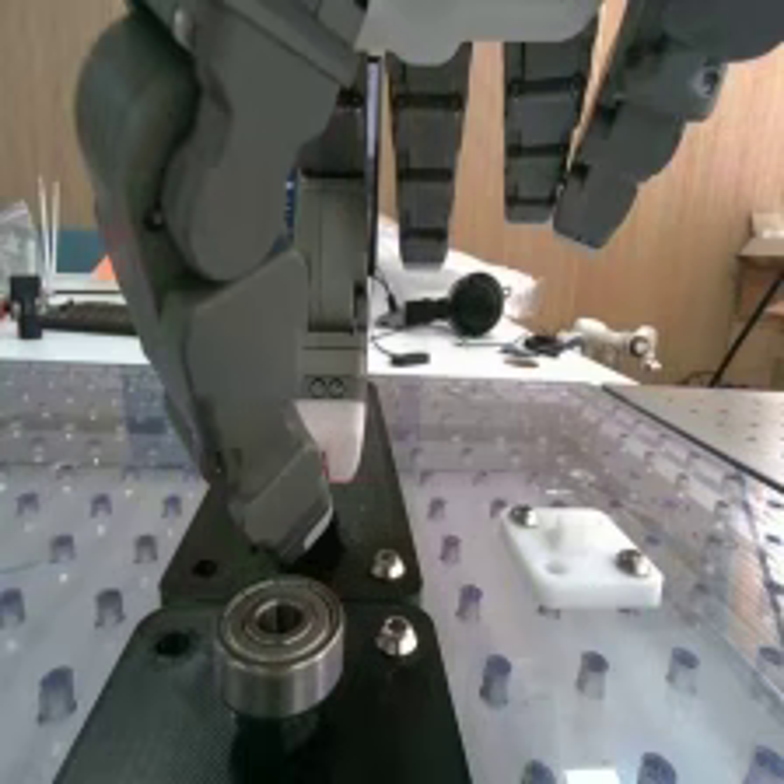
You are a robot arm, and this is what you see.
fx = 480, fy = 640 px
For the metal bearing, the width is two centimetres.
Of the black plate and the white block, the more remote from the camera is the white block.
